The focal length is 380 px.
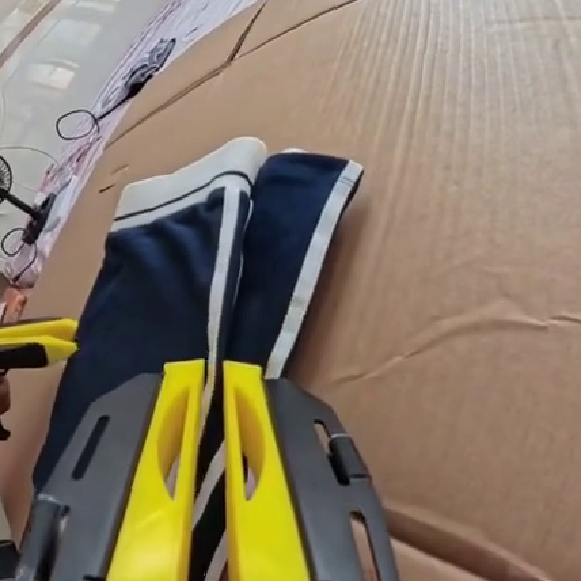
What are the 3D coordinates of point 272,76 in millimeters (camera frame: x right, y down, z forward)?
(-15, -340, 570)

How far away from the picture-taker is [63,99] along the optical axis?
5.763ft

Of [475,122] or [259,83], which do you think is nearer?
[475,122]

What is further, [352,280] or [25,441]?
[25,441]

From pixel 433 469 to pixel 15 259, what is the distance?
1.78 meters

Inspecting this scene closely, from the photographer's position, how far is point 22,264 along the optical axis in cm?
130.7

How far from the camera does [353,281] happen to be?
0.29 m

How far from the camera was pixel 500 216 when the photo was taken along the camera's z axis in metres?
0.24

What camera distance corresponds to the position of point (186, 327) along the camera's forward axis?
1.053ft

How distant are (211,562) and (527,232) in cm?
29.7

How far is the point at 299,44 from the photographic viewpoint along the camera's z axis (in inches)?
22.56

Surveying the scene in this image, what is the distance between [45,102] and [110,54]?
0.54 metres

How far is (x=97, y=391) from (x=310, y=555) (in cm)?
40.8

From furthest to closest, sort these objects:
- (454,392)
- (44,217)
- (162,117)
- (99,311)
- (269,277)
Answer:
1. (44,217)
2. (162,117)
3. (99,311)
4. (269,277)
5. (454,392)

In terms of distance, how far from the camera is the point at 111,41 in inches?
77.62

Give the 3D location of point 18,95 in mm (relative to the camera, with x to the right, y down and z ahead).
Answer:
(-1374, -1145, 1600)

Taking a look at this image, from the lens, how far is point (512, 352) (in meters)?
0.20

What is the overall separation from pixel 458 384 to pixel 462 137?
0.650ft

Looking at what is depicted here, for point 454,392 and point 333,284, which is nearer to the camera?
point 454,392

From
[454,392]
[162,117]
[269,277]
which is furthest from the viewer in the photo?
[162,117]

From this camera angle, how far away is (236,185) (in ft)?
1.09

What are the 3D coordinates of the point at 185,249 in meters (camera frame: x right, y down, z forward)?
(-0.099, -0.042, 0.358)

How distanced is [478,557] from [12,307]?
1.69 m
